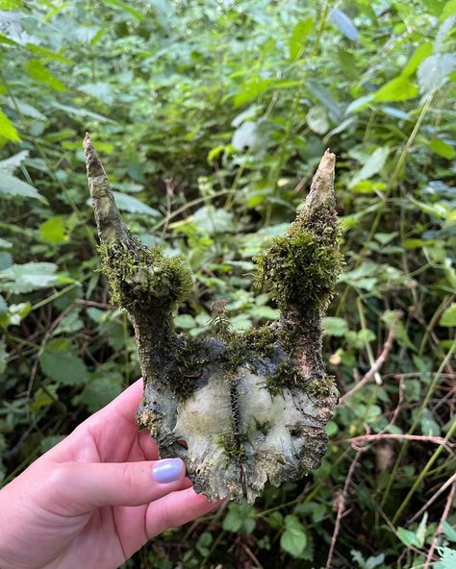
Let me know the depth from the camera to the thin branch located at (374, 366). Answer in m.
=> 0.457 m.
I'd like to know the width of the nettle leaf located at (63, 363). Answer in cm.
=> 4.6 cm.
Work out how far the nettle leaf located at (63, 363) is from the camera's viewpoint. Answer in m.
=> 0.503 m.
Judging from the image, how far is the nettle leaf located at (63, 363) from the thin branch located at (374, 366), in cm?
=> 27.1 cm.
